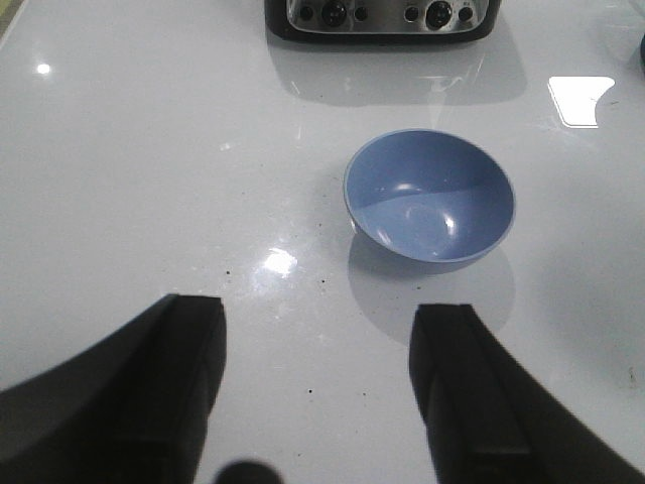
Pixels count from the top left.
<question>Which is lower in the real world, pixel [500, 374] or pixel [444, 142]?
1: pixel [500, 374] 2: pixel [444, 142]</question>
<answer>2</answer>
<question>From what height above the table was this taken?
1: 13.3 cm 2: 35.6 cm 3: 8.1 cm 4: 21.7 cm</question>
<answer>2</answer>
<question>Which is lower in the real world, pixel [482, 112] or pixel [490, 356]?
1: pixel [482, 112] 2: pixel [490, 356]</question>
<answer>1</answer>
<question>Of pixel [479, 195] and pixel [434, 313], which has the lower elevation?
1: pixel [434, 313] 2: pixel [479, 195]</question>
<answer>2</answer>
